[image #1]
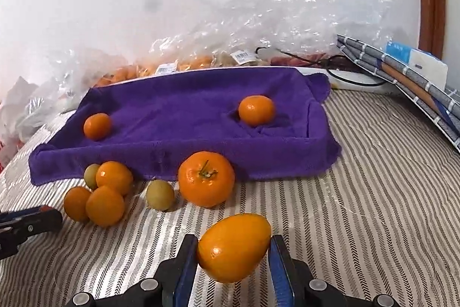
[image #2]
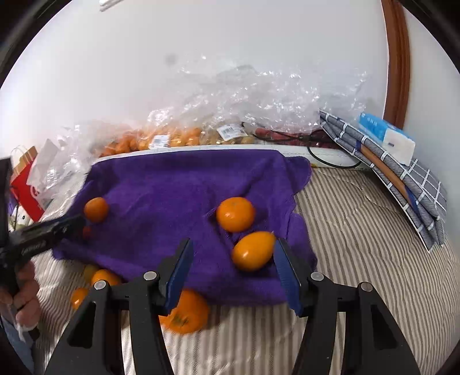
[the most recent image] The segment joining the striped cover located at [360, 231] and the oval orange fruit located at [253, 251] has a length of 14.9 cm.
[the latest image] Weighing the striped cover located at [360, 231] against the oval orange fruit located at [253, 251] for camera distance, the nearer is the oval orange fruit.
